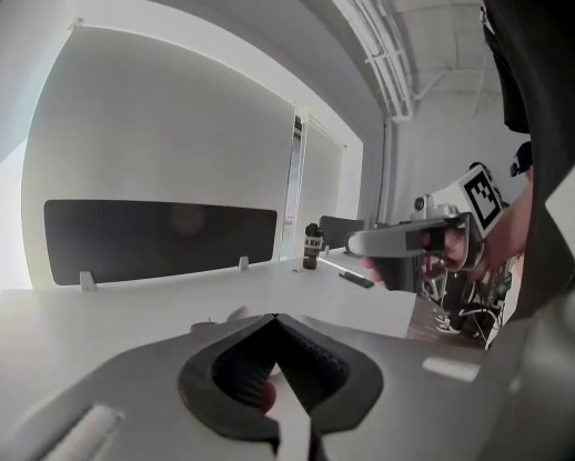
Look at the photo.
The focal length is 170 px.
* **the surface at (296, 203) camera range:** 1173 millimetres
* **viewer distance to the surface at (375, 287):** 633 millimetres
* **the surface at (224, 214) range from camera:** 549 millimetres
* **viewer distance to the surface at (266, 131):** 860 millimetres
